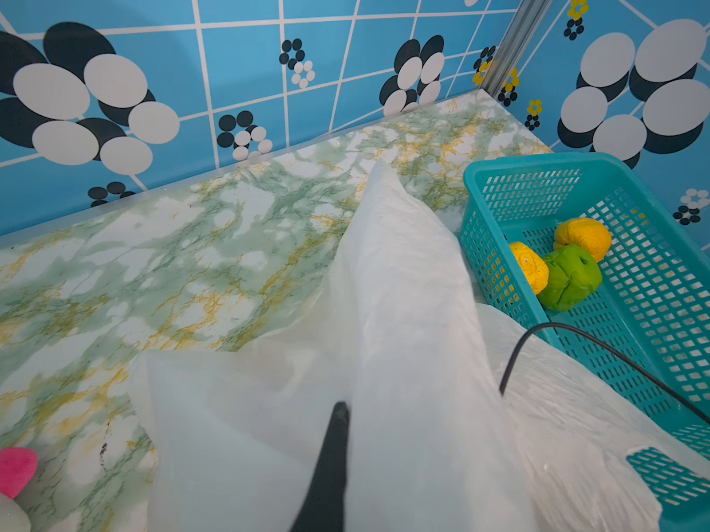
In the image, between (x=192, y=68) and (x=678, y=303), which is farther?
(x=678, y=303)

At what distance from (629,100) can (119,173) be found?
806mm

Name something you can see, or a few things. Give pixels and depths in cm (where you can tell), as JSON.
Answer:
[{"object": "teal basket", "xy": [594, 165], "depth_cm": 41.9}, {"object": "white plastic bag", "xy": [401, 322]}]

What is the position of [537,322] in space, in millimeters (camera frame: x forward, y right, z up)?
(287, 170, -49)

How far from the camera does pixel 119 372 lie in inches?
11.78

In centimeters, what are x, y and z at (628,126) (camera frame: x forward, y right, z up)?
(52.4, 48.0, 23.0)

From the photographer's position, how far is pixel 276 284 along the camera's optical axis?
1.203ft

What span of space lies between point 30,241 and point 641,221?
0.758 metres

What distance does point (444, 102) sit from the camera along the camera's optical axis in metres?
0.593

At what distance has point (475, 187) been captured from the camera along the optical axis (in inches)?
13.82

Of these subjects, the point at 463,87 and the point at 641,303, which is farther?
the point at 463,87

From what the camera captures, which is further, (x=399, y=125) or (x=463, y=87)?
(x=463, y=87)

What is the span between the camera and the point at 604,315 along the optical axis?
0.421 metres

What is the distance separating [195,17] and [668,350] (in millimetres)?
662

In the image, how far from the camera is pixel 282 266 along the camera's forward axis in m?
0.379

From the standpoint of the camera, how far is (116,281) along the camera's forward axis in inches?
13.21

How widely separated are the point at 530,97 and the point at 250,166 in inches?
23.51

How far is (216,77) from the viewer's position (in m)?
0.357
